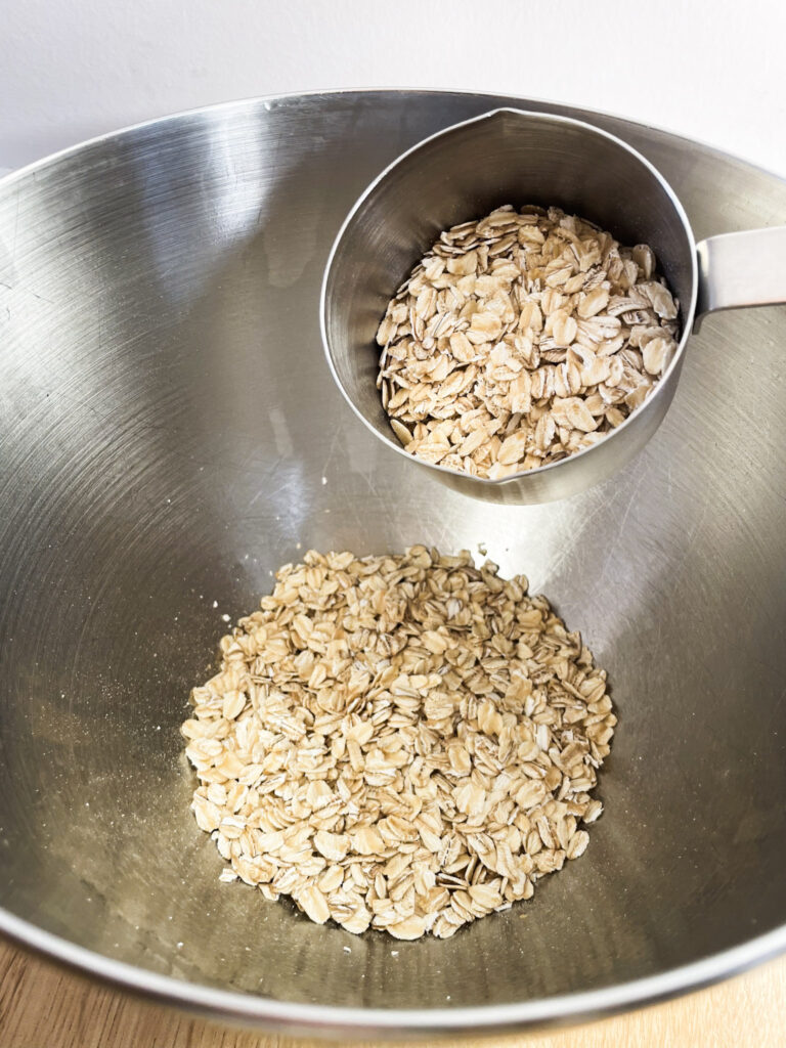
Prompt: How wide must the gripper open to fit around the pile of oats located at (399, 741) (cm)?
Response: Approximately 11.9 cm.

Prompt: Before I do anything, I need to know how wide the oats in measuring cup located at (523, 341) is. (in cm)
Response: Approximately 7.8 cm.

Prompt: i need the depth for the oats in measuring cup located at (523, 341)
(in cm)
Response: Approximately 35.1 cm.

